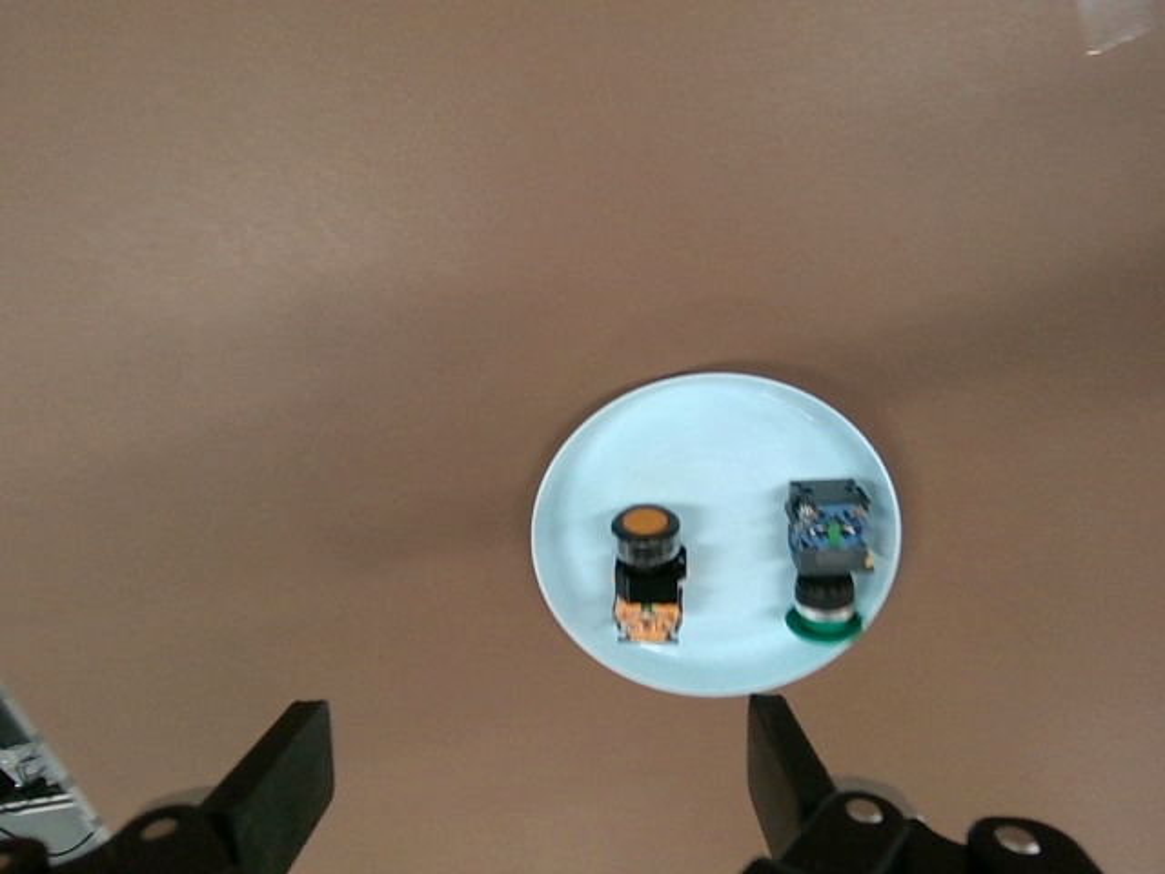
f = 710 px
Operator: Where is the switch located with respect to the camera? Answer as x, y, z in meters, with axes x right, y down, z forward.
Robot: (0.030, 0.064, 0.350)
